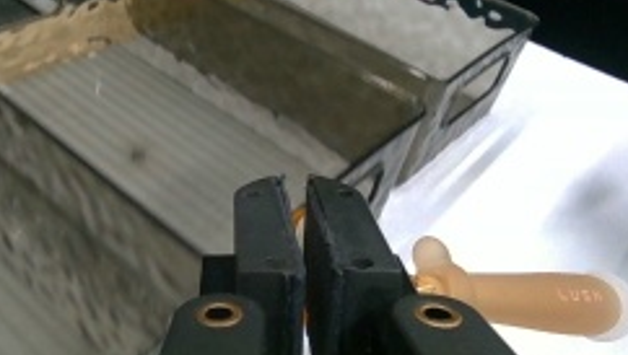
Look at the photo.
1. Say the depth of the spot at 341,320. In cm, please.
8.0 cm
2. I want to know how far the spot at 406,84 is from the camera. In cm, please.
31.5 cm
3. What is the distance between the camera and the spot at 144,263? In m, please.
0.203 m
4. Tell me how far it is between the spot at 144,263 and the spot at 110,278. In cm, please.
1.5 cm
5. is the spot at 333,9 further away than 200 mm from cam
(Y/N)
Y
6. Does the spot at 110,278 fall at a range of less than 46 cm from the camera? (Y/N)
Y
